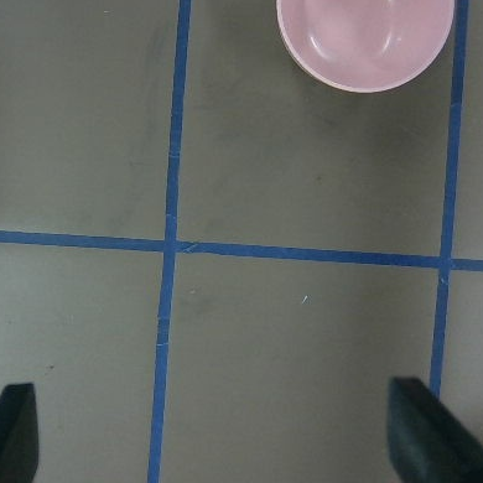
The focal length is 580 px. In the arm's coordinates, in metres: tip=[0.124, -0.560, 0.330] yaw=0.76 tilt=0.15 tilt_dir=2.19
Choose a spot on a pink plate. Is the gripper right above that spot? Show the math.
Pink plate: at (365, 0)
Going straight down, the gripper lands at: (176, 272)
Offset right in the image ≈ 0.162 m
Offset up in the image ≈ 0.224 m
Image right, in the arm's axes = (cos(yaw), sin(yaw)) = (cos(0.76), sin(0.76)) = (0.725, 0.689)
Image up, in the arm's axes = (-sin(yaw), cos(yaw)) = (-0.689, 0.725)
Move = offset right · image right + offset up · image up = 0.162 · (0.725, 0.689) + 0.224 · (-0.689, 0.725) = (-0.037, 0.274) m
New position = tip + move = (0.124, -0.560) + (-0.037, 0.274) = (0.087, -0.286) m
Length of the move = √((-0.037)² + 0.274²) = 0.276 m
Lined up (within 0.02 m)? 0.276 ≥ 0.02, so no
